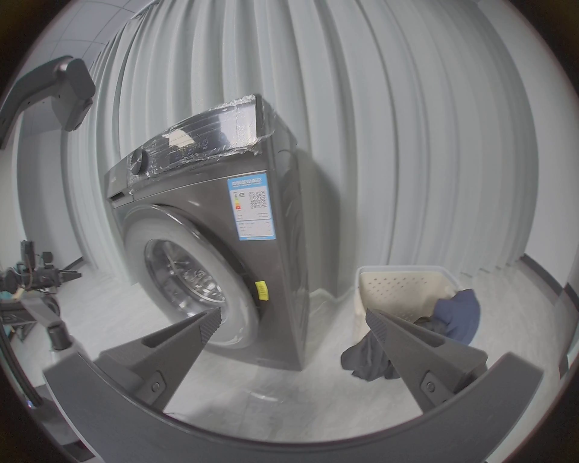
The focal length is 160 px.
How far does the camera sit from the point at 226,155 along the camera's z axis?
21.6 cm

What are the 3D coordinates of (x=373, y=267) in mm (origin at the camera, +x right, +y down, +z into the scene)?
(317, 138, 547)

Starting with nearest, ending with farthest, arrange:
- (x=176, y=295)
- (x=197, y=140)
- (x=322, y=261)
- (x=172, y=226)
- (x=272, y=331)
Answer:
(x=197, y=140), (x=172, y=226), (x=272, y=331), (x=176, y=295), (x=322, y=261)

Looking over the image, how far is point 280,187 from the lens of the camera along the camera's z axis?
275mm

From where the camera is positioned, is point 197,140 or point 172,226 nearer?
point 197,140

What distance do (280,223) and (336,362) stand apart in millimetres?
643

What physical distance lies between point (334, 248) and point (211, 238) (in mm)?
624

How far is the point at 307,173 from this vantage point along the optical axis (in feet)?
2.225

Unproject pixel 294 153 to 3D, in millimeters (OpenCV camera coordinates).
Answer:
(17, -264, 500)

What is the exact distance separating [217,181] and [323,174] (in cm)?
54.2

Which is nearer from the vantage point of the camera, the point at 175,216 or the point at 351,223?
the point at 175,216

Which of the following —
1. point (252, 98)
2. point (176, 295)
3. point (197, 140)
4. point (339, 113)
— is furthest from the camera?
point (339, 113)

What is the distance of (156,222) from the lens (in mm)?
268

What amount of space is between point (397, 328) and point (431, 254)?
0.978 metres

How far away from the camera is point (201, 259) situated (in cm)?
27.5

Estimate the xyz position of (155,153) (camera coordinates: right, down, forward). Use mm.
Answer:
(-273, -158, 238)

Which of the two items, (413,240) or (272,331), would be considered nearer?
(272,331)

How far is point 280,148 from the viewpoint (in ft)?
0.935

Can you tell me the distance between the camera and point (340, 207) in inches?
26.29

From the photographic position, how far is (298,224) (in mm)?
472

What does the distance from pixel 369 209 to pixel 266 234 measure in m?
0.612

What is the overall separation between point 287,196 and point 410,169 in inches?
25.63

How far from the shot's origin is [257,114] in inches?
7.64
